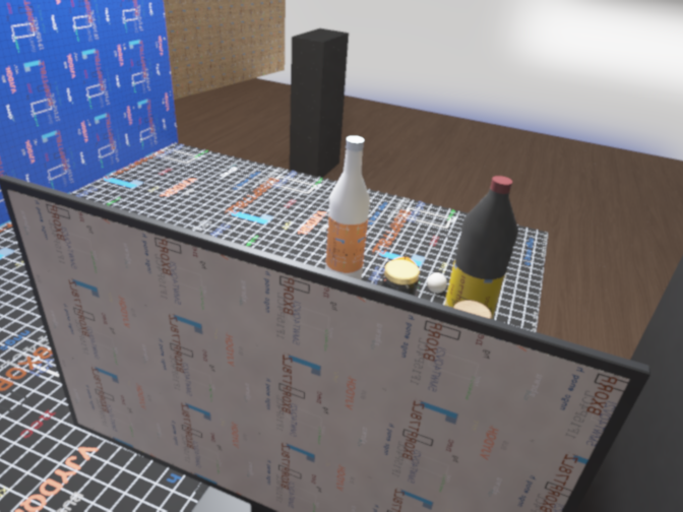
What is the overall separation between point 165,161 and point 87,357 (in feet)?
3.53

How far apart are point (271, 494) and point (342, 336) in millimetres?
241

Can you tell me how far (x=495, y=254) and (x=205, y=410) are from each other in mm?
503

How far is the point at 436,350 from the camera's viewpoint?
0.35 m

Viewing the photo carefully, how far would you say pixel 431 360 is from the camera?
35.9 cm

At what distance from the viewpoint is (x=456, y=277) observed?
86.1 cm

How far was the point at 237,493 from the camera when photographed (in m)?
0.55

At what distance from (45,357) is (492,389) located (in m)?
0.76

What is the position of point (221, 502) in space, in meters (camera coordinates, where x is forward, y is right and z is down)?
(0.639, -0.147, 0.302)

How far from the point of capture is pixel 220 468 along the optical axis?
0.54 m

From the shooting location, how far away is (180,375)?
1.594ft

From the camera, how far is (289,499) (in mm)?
517

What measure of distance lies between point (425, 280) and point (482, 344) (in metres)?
0.76

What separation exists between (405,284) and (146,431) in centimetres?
50.9

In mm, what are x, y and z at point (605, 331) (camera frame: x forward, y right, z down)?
(2392, 1243, 357)

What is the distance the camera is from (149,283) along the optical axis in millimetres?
438

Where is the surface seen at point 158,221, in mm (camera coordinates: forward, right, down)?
(406, -142, -26)

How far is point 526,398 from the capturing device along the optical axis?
0.34 metres
